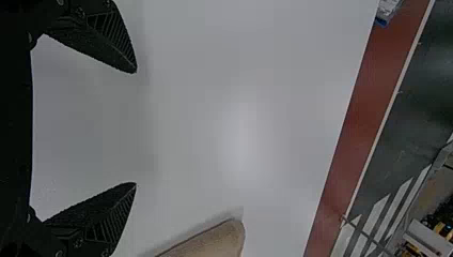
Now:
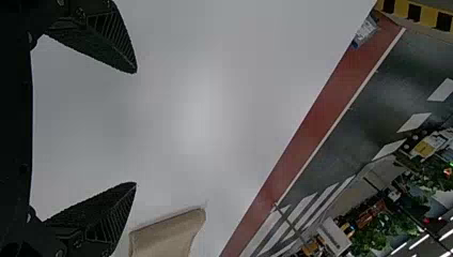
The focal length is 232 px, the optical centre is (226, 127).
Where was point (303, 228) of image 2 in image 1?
[386, 238]
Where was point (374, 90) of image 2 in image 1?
[423, 64]
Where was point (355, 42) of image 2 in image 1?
[381, 19]
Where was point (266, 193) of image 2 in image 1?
[328, 206]
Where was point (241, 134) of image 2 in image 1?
[271, 154]
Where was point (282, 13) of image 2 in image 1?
out of view
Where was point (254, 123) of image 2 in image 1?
[283, 138]
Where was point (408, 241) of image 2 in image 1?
out of view
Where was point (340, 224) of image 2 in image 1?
[431, 225]
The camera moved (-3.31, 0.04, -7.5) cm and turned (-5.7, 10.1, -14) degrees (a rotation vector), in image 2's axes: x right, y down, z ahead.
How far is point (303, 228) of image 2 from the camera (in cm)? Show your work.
Match in image 1: (386, 238)
Lens distortion: small
Without the rotation = (386, 238) rotated by (5.7, -10.1, 14) degrees = (303, 229)
Shift in y = 229 - 228 = 1 px, too small to triangulate
Depth ≈ 625.2 cm
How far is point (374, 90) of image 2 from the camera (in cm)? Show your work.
Match in image 1: (423, 64)
Lens distortion: small
Without the rotation = (423, 64) rotated by (5.7, -10.1, 14) degrees = (375, 89)
Shift in x = 375 - 374 = 1 px, too small to triangulate
Depth ≈ 299.3 cm
